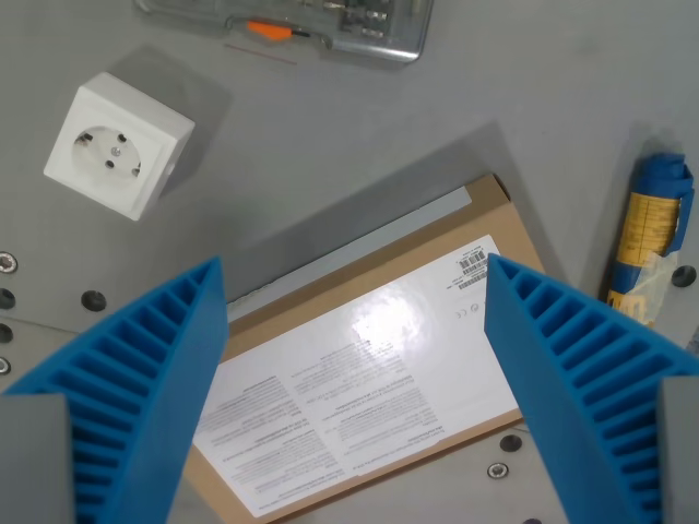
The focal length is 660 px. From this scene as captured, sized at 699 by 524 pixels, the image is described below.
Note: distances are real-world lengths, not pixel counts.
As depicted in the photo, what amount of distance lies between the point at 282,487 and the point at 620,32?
0.38 m

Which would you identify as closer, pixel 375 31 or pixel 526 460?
pixel 375 31

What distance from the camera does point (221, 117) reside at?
0.43m

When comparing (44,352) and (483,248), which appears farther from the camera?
(44,352)

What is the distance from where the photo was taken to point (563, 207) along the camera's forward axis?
1.509 ft

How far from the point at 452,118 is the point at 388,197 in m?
0.07

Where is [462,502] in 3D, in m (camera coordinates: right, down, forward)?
(0.095, 0.203, 0.577)

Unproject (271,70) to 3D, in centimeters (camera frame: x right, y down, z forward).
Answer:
(-5.2, -12.6, 41.9)

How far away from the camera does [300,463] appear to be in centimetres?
47.6

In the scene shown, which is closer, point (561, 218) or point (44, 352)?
point (561, 218)

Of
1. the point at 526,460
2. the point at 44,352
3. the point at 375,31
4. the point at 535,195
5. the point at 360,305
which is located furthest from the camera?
the point at 526,460

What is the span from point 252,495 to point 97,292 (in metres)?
0.19

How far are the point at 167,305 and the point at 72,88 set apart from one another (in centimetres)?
34.6

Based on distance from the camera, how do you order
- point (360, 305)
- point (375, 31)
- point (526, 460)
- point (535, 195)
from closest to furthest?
point (375, 31), point (360, 305), point (535, 195), point (526, 460)

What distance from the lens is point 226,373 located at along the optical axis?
0.44 meters

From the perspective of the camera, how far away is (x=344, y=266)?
0.44 metres

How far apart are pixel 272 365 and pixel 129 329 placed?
0.33 meters

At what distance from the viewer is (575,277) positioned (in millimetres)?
484

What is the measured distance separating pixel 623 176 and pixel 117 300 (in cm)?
36.9

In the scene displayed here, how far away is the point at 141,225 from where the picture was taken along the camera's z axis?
464 mm

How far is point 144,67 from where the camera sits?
418mm

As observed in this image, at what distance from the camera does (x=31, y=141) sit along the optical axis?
1.435 feet

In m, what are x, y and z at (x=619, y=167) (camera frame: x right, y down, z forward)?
(0.179, -0.068, 0.448)
